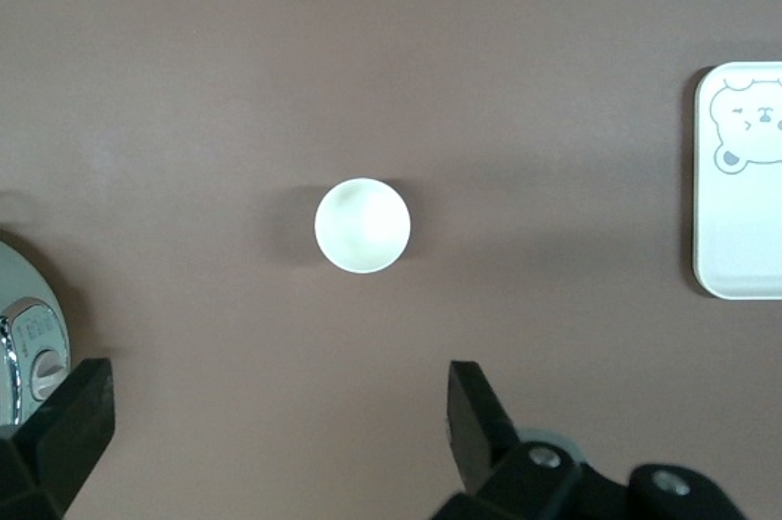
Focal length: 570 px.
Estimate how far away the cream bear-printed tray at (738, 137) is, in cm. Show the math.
Real span ≈ 22.3 cm
Edge pixels: (737, 62), (737, 298)
Apparent span = 298 - 62 = 236 px
Distance = focal length * real span / apparent span = 570 * 22.3 / 236 = 53.9 cm
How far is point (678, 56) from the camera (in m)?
0.537
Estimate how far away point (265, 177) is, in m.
0.550
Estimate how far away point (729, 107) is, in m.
0.533
